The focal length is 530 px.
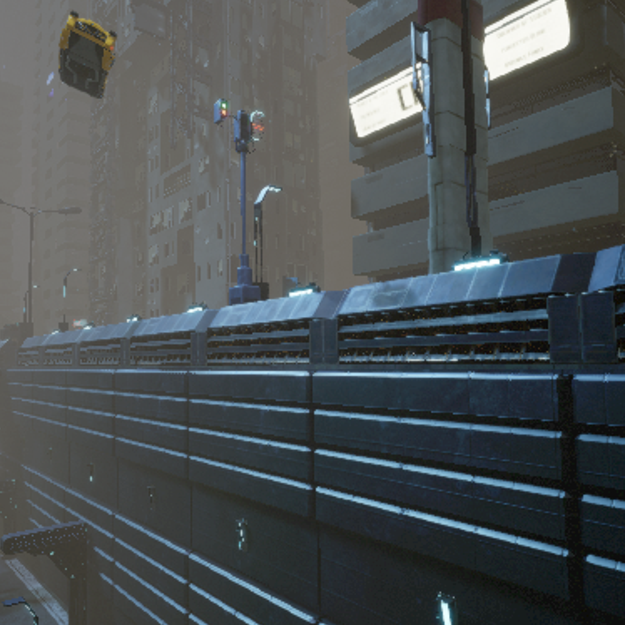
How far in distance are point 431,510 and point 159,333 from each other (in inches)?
510

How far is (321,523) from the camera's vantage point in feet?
43.4

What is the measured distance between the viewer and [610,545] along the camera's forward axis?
8672 millimetres

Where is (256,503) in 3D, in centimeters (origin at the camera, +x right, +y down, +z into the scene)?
(-166, 546, 1508)

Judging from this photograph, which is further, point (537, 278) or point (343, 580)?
point (343, 580)

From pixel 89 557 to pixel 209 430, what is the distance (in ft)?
38.7

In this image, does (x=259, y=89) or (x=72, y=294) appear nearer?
(x=259, y=89)

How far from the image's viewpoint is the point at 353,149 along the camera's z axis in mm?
28652

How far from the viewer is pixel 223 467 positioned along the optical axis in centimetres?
1595

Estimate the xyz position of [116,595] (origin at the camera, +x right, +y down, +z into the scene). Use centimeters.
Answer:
(-809, 1160, 2090)

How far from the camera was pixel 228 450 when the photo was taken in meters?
15.8

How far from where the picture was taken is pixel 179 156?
50202 mm

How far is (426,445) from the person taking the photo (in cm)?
1100

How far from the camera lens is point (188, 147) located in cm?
4930

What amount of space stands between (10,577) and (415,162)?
3146 cm

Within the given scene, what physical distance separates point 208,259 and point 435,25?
30.9 m

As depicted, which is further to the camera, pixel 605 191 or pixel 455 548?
pixel 605 191

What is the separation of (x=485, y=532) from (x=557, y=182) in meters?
16.8

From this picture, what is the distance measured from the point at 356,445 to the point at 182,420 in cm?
772

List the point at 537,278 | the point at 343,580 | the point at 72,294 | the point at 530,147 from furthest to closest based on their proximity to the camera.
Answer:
the point at 72,294 > the point at 530,147 > the point at 343,580 > the point at 537,278

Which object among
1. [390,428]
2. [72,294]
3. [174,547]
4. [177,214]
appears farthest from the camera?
[72,294]

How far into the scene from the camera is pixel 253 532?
49.6 ft

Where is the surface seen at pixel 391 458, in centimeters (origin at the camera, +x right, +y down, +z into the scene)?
(165, 318, 1186)
